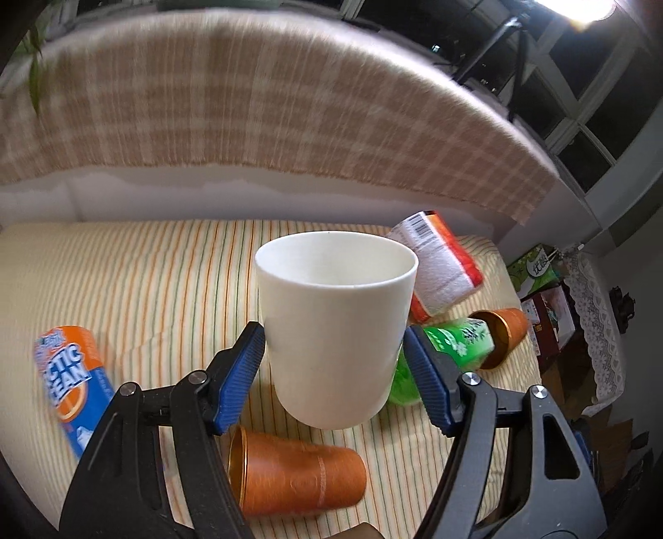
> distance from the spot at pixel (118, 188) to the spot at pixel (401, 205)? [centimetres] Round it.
About 33 centimetres.
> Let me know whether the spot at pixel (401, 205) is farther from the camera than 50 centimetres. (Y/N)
N
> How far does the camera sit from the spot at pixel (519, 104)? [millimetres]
Roughly 876 millimetres from the viewpoint.
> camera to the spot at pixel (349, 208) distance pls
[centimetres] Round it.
Around 29 centimetres.
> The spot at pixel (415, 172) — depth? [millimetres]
Maybe 253 millimetres.
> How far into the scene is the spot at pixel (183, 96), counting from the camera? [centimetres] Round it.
The camera is 13 centimetres from the spot at pixel (183, 96).
